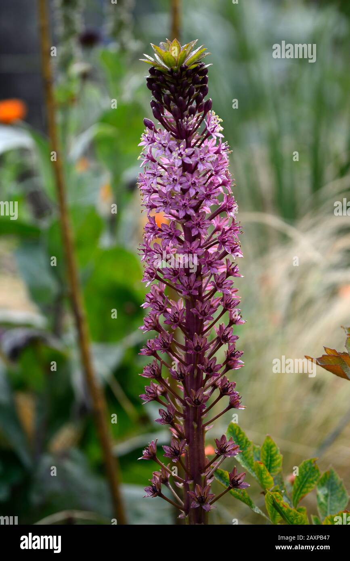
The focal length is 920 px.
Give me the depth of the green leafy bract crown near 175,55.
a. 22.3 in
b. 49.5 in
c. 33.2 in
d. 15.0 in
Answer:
a.
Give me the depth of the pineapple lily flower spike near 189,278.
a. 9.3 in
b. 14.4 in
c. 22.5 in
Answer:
c.
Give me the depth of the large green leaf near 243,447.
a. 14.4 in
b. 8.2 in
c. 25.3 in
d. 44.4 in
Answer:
c.
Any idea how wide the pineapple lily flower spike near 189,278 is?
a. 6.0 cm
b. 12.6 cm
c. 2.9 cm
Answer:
a.
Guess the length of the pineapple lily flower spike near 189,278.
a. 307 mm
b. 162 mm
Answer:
a.
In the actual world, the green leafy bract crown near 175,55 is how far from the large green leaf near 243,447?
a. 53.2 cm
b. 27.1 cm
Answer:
b.
